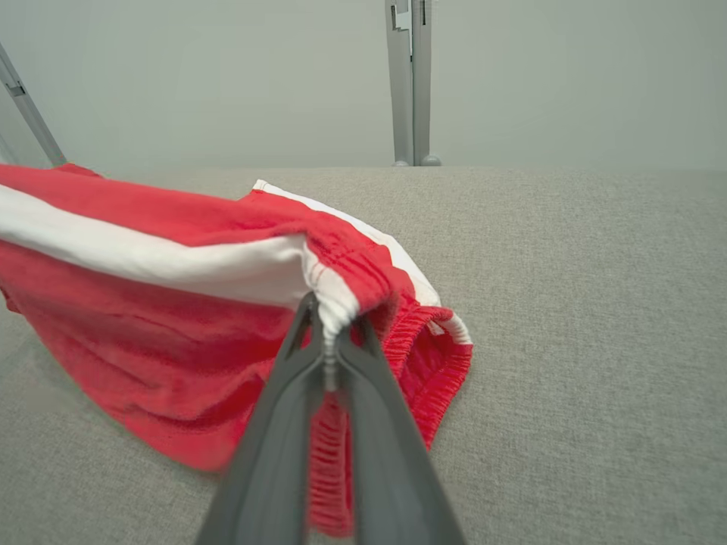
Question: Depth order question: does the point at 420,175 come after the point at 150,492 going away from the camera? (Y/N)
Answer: Y

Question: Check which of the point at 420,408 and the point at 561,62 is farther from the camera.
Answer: point at 561,62

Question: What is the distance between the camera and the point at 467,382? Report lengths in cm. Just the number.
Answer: 20.1

